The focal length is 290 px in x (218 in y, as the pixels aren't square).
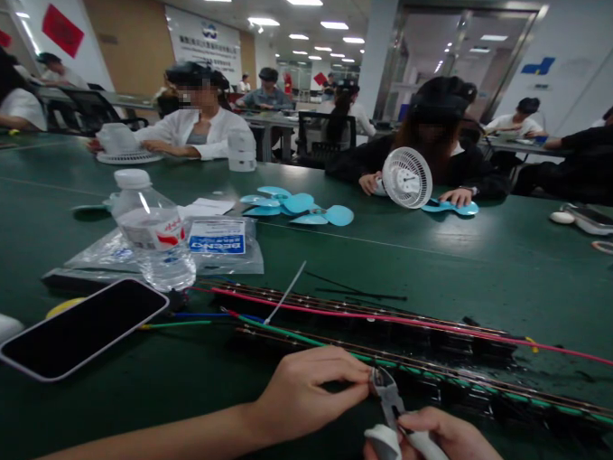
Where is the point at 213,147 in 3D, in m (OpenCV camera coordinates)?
(-0.394, -0.463, 1.335)

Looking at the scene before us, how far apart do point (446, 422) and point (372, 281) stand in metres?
0.302

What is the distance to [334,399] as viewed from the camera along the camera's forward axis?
0.741 feet

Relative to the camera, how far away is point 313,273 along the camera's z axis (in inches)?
20.27

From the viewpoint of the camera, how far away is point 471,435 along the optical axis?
0.627ft

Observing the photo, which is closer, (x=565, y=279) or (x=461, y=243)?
(x=565, y=279)

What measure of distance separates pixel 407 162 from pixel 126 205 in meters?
0.760

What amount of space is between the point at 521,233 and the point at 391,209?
1.137 feet

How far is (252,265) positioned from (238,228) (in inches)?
5.61

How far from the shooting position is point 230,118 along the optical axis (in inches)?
59.33

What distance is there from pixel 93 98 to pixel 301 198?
345.3cm

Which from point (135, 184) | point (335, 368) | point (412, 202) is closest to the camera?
point (335, 368)

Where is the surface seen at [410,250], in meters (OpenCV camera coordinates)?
(0.227, 0.060, 0.617)

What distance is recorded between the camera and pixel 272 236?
660 mm

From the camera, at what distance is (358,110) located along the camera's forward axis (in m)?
2.498

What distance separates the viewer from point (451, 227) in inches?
29.18

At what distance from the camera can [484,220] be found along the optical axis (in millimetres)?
804

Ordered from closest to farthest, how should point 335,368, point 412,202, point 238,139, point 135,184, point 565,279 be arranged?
point 335,368 < point 135,184 < point 565,279 < point 412,202 < point 238,139

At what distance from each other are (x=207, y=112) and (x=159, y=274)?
1.431 metres

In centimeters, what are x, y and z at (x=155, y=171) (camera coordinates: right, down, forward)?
(-60.6, -30.4, 125.5)

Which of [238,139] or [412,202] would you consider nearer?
[412,202]

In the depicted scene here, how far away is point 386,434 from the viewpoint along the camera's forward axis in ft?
0.651

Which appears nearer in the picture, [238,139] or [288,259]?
[288,259]
